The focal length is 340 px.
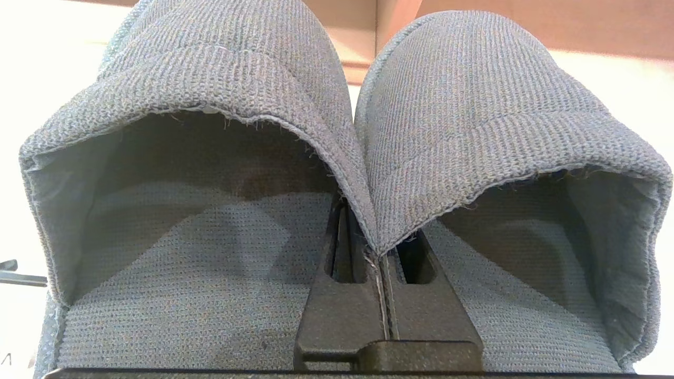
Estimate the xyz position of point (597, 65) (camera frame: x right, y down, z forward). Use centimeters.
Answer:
(60.5, -28.9, 77.4)

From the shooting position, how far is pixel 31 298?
1.156 ft

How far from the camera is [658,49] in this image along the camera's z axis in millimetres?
796

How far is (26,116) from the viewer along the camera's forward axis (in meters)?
0.65

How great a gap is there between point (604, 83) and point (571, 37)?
13.1cm

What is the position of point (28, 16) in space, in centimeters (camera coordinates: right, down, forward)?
(-55.2, -31.3, 61.1)

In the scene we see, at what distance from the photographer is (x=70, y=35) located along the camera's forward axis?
0.61 metres

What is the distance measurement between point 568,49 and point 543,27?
3.06 inches

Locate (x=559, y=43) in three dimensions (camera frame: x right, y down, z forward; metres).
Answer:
(0.521, -0.341, 0.780)

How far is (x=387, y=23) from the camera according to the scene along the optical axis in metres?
0.57

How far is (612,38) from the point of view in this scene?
31.15 inches

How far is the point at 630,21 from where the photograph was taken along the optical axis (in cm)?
80.3

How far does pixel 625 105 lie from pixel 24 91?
49.61 inches

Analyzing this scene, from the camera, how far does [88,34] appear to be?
61.3 cm

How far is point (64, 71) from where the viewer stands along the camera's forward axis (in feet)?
2.20
